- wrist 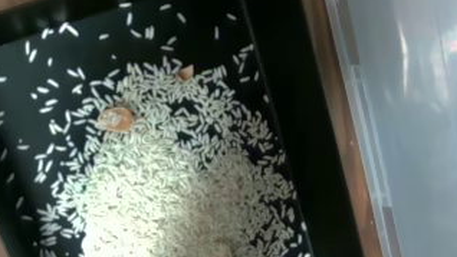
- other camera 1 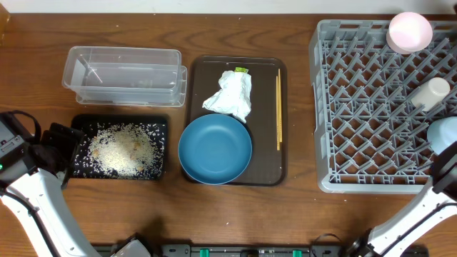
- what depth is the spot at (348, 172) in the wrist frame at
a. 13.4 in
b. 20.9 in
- a
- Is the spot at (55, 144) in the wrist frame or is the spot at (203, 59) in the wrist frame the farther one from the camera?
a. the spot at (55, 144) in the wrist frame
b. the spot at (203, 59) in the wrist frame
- b
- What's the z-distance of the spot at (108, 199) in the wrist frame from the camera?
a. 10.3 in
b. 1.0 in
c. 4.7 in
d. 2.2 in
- a
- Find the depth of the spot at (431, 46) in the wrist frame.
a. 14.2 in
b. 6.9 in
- a
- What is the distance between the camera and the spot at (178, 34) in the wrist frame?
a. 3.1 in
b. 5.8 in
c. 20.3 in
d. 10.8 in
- d
